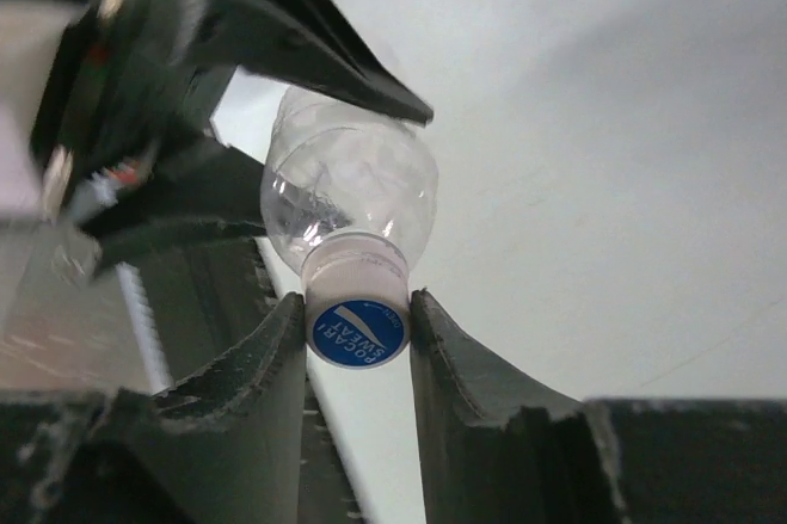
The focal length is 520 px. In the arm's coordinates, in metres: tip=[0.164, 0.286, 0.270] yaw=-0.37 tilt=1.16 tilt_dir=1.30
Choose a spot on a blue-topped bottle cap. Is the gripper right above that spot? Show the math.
Blue-topped bottle cap: at (357, 331)
Spot straight below the gripper: (358, 299)
Offset right in the picture ≈ 0.003 m
Offset up in the picture ≈ -0.010 m
Picture right, in the arm's axes = (cos(yaw), sin(yaw)) = (cos(-0.37), sin(-0.37)) = (0.932, -0.362)
Picture up, in the arm's axes = (-sin(yaw), cos(yaw)) = (0.362, 0.932)
Move = offset right × picture right + offset up × picture up = 0.003 × (0.932, -0.362) + (-0.010) × (0.362, 0.932) = (-0.001, -0.010) m
Goal = tip + move = (0.164, 0.286) + (-0.001, -0.010) = (0.163, 0.276) m
Length of the move = √((-0.001)² + (-0.010)²) = 0.010 m
Lined up (within 0.02 m)? 0.010 < 0.02, so yes
